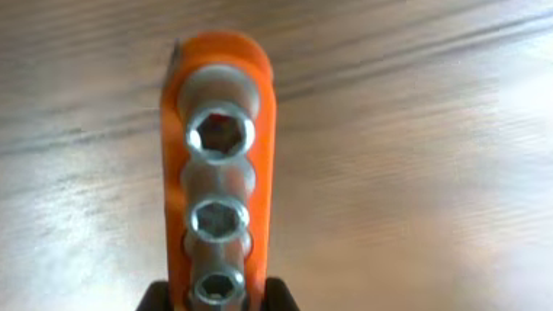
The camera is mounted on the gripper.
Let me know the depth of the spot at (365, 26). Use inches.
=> 4.7 inches
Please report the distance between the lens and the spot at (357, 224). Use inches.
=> 6.4 inches
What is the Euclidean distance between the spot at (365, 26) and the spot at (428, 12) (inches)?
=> 0.6 inches
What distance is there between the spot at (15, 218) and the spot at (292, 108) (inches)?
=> 3.7 inches
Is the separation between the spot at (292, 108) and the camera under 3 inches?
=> No
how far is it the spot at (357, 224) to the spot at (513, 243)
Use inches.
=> 2.3 inches
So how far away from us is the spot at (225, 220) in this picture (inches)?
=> 2.7 inches
